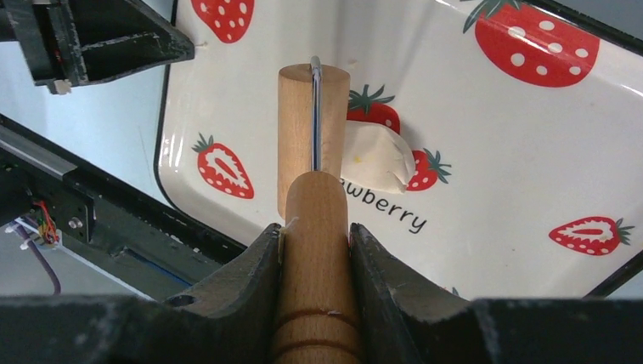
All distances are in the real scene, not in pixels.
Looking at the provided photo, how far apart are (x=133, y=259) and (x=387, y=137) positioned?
0.339 meters

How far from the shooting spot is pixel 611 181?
226 mm

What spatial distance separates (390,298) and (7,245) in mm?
644

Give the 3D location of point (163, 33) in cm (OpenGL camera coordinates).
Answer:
(-10.8, 10.1, -24.8)

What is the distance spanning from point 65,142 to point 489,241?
418 mm

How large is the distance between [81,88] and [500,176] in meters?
0.366

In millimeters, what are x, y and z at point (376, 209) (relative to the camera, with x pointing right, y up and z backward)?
(44, -22, -290)

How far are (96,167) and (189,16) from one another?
21.7 cm

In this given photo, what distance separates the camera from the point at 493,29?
20.9 cm

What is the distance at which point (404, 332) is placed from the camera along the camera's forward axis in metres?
0.063

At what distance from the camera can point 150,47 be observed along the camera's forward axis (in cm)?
24.9

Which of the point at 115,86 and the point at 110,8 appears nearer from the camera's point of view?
the point at 110,8

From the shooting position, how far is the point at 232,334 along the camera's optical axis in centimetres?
6.5

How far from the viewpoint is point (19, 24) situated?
181 millimetres

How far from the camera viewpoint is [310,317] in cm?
9.7

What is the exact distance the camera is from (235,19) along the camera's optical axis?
257mm

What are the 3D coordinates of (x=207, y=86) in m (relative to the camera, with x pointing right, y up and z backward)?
(-0.090, 0.075, -0.289)

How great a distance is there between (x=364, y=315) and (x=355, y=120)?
18.5 centimetres

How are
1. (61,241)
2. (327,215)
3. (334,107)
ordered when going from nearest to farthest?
(327,215) → (334,107) → (61,241)

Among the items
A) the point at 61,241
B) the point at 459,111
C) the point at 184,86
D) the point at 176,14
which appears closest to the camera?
the point at 459,111

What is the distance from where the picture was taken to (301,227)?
12.9 centimetres

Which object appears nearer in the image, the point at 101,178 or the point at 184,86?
the point at 184,86

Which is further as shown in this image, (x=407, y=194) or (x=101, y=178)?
(x=101, y=178)
